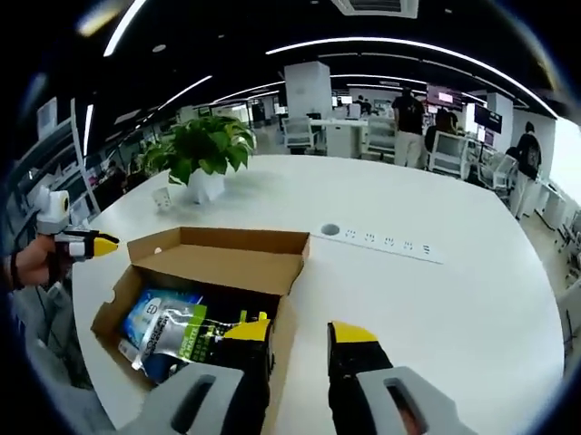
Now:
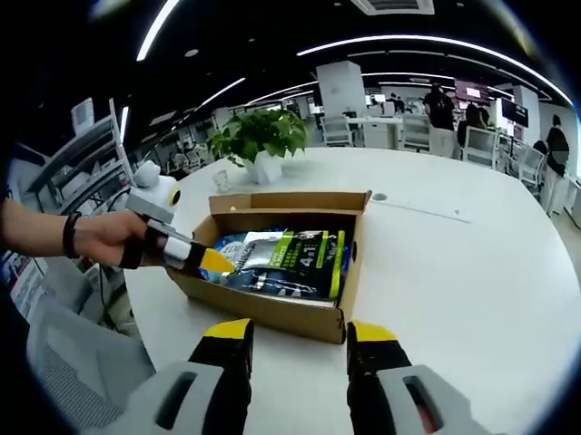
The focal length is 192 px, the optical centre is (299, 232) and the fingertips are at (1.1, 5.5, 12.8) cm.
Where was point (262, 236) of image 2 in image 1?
[178, 301]
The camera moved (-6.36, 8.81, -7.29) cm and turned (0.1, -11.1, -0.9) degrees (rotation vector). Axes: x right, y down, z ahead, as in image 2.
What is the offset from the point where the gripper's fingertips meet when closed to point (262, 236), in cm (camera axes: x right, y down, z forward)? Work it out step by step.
Match in image 1: (178, 301)
Lens distortion: too large to triangulate
Depth by eye ≈ 30.4 cm
Right of the camera = (x − centre x) × depth ÷ focal length = (262 − 299) × 30.4 ÷ 192 = -5.9 cm
Down from the camera = (y − centre y) × depth ÷ focal length = (236 − 232) × 30.4 ÷ 192 = 0.6 cm
From the fingertips = (right, down, depth) − fingertips = (-5.9, 0.6, 30.4) − (1.1, 5.5, 12.8) = (-7.0, -4.9, 17.6) cm
Is that point where the fingertips would close? no
